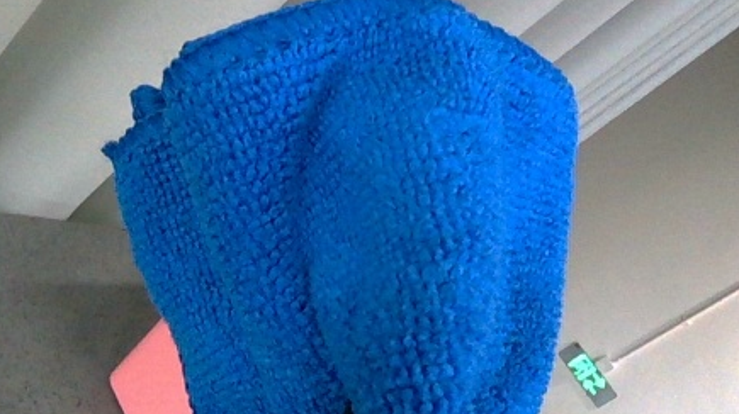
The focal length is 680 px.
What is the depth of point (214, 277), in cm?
11.7
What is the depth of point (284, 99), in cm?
10.5
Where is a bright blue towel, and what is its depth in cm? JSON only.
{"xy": [344, 170], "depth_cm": 9.8}
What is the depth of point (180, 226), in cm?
12.0
